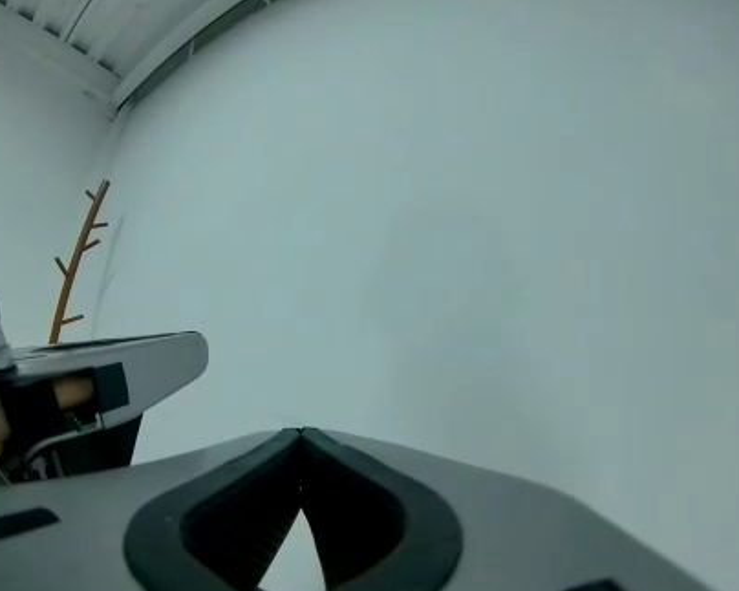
- What distance is the spot at 361,366 from the camera at?
- 0.42 meters
- Please report the distance between the lens and the spot at 167,66.
- 1.11 meters
- Based on this photo, what's the distance between the spot at 167,66 and the spot at 405,346?
- 2.12 meters
- How much distance separates the camera from the spot at 267,383?
- 0.46 meters
- How far does the spot at 394,46 lie from the point of view of this shot?
- 0.57 meters
- Please identify which of the spot at 405,346 and the spot at 350,235 is nearest the camera.
- the spot at 405,346
